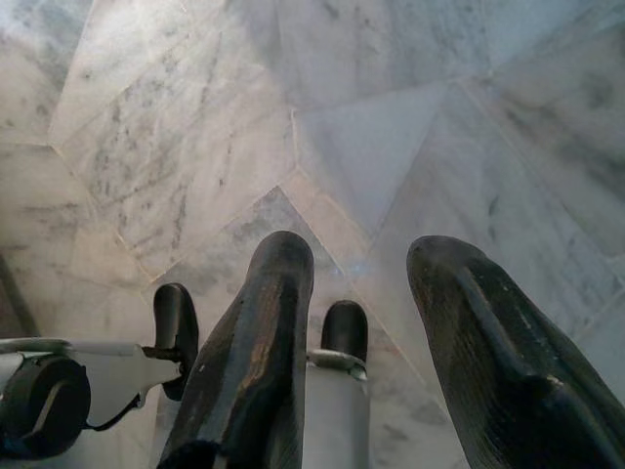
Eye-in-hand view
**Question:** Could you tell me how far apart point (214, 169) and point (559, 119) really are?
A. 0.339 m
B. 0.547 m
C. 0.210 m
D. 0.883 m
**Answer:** B

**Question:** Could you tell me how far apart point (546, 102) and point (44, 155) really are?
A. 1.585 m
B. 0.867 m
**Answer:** B

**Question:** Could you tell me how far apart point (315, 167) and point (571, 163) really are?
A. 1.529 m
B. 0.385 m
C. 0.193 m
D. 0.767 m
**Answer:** B

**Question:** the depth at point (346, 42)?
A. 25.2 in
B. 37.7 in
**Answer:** A

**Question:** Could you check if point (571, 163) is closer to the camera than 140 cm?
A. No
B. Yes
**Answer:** B

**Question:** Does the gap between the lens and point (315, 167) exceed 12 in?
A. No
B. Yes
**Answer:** B

